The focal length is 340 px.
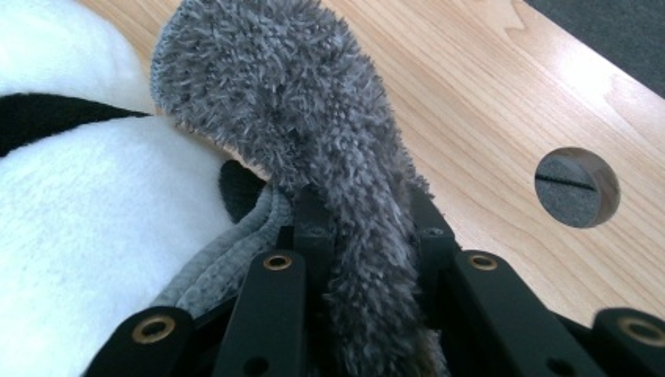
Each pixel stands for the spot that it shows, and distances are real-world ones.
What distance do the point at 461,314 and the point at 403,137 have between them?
6.20 inches

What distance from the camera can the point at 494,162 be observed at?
0.676 ft

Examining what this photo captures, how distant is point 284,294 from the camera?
62 mm

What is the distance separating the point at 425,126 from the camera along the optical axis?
212 millimetres

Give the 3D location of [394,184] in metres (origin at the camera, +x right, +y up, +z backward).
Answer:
(0.015, 0.001, -0.083)

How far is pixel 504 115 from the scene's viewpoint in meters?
0.21

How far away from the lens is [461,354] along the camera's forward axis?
65 mm

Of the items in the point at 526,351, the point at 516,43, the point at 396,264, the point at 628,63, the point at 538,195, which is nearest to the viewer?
the point at 526,351

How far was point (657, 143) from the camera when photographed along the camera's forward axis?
0.21m

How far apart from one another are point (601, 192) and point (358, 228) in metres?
0.20

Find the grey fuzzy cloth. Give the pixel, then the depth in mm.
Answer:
[314,118], 88 mm

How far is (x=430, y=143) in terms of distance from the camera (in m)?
0.21

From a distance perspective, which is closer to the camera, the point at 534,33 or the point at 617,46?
the point at 534,33

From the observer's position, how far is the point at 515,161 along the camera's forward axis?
0.21 m

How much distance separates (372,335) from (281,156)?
0.05 meters

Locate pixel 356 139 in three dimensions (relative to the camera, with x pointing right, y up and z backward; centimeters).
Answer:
(0.6, 1.2, -8.5)

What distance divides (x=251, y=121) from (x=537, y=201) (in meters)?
0.18

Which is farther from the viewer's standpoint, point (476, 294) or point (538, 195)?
point (538, 195)
